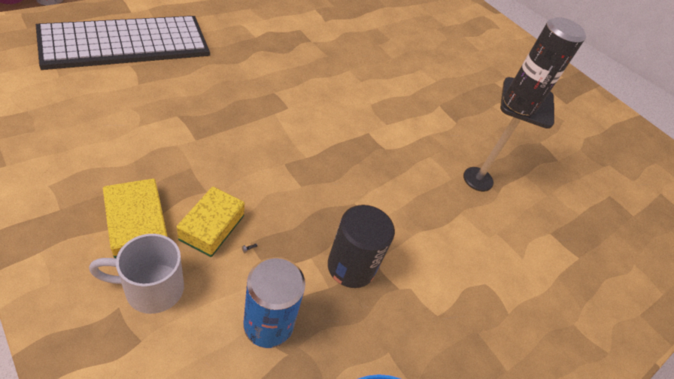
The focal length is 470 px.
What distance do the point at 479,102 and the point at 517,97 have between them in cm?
36.1

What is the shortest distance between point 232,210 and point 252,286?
7.47 inches

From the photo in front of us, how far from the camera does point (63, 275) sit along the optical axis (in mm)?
613

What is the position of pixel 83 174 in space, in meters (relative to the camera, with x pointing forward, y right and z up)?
(0.718, -0.387, 0.022)

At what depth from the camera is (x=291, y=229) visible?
0.726 meters

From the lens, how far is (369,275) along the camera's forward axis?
659mm

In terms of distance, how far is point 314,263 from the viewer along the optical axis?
2.282ft

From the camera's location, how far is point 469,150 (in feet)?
3.030

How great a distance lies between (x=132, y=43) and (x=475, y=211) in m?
0.720

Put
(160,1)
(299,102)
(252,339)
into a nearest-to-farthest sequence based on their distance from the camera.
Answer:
1. (252,339)
2. (299,102)
3. (160,1)

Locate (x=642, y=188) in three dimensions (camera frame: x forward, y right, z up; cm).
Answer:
(95.1, 61.9, 0.2)

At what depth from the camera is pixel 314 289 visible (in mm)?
668

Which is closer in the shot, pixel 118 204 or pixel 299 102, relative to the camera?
pixel 118 204

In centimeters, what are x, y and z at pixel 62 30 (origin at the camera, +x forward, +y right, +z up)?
(90.1, -52.6, 30.5)

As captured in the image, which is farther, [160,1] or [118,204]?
[160,1]

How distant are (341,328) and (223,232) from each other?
21.3 centimetres

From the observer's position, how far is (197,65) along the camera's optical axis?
3.056 ft

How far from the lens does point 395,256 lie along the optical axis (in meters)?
0.731

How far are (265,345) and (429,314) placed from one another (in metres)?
0.240

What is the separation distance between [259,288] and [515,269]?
1.459 feet

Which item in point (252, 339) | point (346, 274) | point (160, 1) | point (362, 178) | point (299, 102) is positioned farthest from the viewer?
point (160, 1)

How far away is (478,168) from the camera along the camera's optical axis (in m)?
0.884
